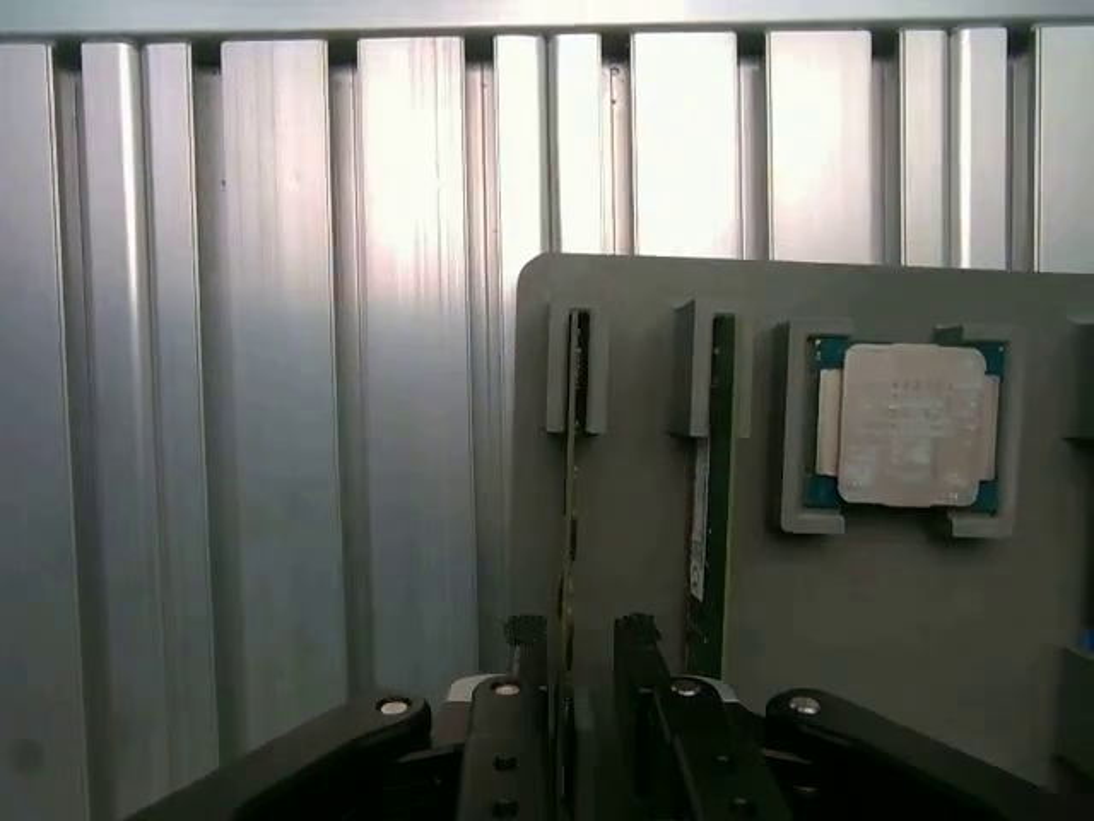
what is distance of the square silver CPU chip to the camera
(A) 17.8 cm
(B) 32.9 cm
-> (A) 17.8 cm
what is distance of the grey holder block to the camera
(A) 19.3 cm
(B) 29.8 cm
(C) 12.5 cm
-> (A) 19.3 cm
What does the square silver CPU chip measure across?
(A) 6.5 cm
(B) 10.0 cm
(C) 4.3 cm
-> (C) 4.3 cm
